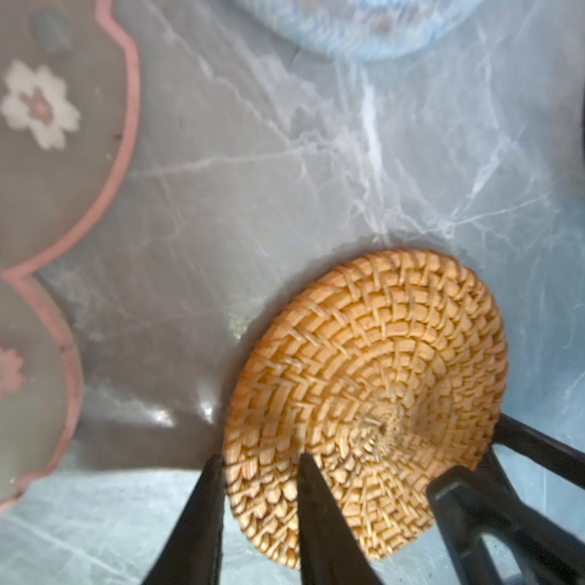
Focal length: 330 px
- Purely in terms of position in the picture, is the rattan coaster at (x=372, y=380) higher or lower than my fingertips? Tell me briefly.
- The rattan coaster at (x=372, y=380) is higher in the picture.
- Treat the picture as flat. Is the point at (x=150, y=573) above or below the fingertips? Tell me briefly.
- The point at (x=150, y=573) appears below the fingertips in the picture.
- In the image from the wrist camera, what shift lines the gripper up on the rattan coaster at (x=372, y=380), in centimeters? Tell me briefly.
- Adjust 3.4 centimetres right and 1.8 centimetres up.
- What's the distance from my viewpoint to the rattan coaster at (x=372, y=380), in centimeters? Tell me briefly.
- The camera is 10.2 centimetres from the rattan coaster at (x=372, y=380).
